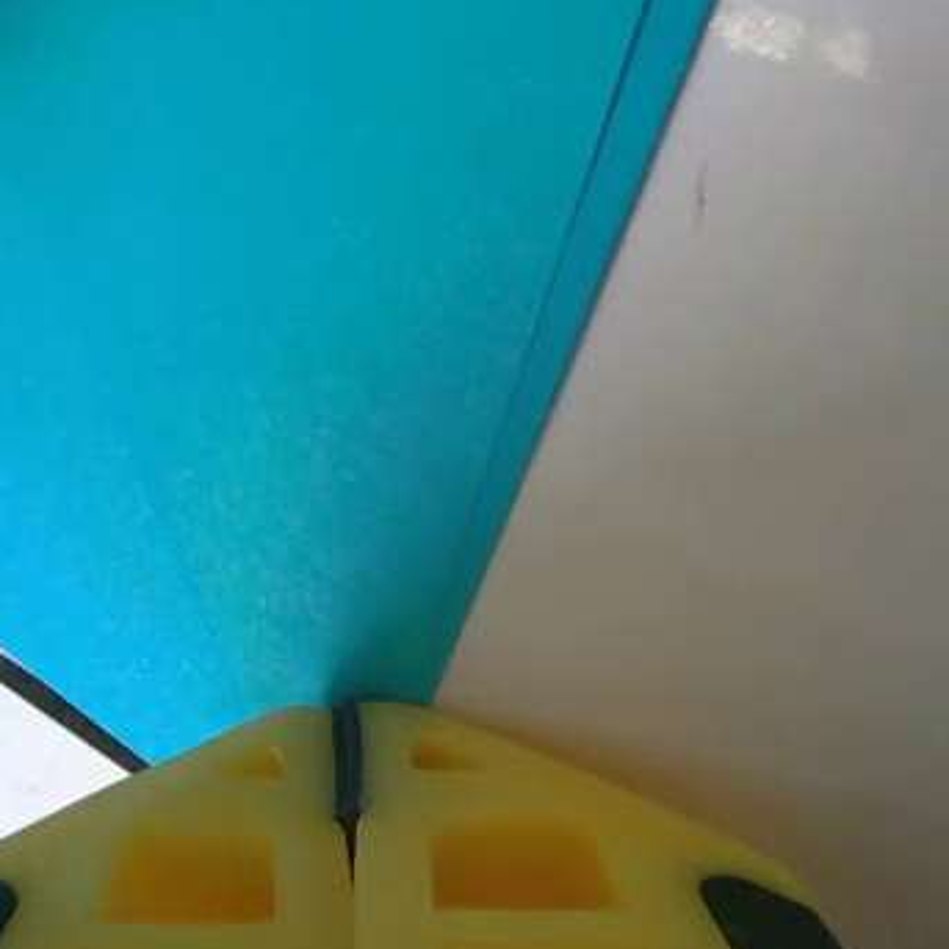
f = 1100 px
[request] Does the hand have to go higher or lower in its camera image to point at the teal paper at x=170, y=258?
[reply] up
[request] Is the teal paper located at the right of the gripper, in this picture?
[reply] no
